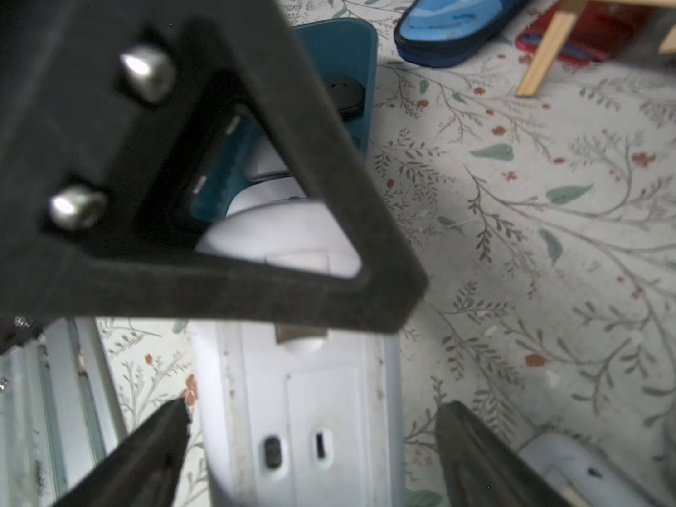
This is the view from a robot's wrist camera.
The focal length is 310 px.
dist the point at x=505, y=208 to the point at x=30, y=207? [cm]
That's roughly 26 cm.
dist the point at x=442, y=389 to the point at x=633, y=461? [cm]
That's roughly 9 cm.
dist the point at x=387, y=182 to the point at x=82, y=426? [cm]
That's roughly 30 cm.
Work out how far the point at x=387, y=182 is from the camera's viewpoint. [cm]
Its depth is about 27 cm.
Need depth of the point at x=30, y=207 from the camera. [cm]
That's 4 cm.
